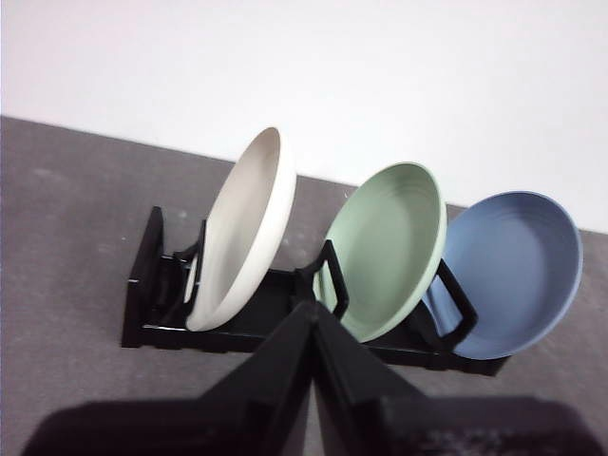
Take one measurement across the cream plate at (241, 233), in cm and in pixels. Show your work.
True span ≈ 18.3 cm
Edges: (198, 331), (286, 133)
Span in the image = √((286 - 198)² + (331 - 133)²) = 217 px
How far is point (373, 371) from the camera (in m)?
0.087
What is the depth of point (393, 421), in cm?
5.3
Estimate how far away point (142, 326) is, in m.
0.385
